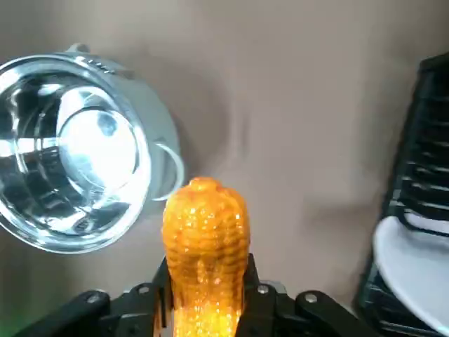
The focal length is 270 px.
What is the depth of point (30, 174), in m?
0.40
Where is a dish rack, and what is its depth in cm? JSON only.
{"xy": [417, 194], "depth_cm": 37.6}
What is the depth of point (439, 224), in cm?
37.9
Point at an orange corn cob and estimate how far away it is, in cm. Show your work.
Pixel: (206, 227)
Opposite edges: (166, 257), (247, 257)
Span in pixels = 247 − 166 = 81 px
Real span ≈ 3.6 cm
Distance = focal length × real span / span in pixels = 270 × 3.6 / 81 = 12.0 cm
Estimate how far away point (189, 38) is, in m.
0.41
